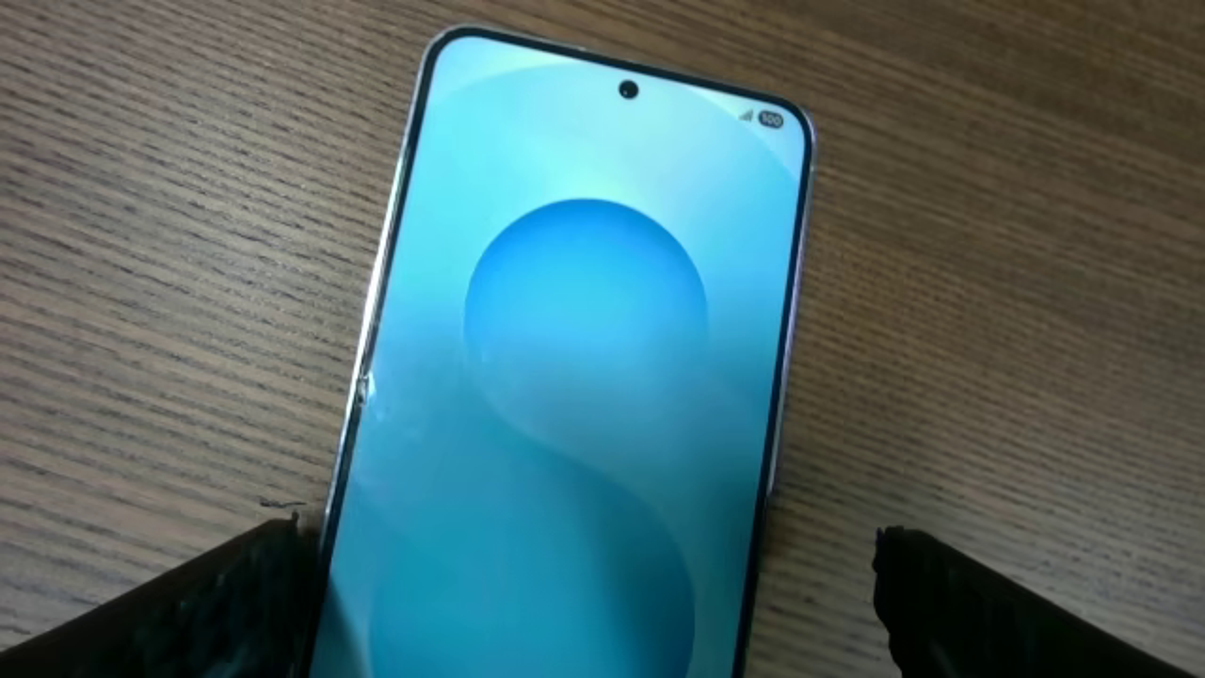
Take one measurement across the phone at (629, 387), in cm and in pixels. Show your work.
Physical span ≈ 7.5 cm
Edge pixels: (361, 346), (779, 410)
Span in the image = √((779 − 361)² + (410 − 346)²) = 423 px
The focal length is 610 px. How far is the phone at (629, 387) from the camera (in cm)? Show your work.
Depth = focal length × physical span / span in the image = 610 × 7.5 / 423 = 10.8 cm
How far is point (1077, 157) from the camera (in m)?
0.133
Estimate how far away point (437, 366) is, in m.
0.103
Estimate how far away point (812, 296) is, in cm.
12.0
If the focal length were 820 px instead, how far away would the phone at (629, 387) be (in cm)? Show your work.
Depth = focal length × physical span / span in the image = 820 × 7.5 / 423 = 14.5 cm
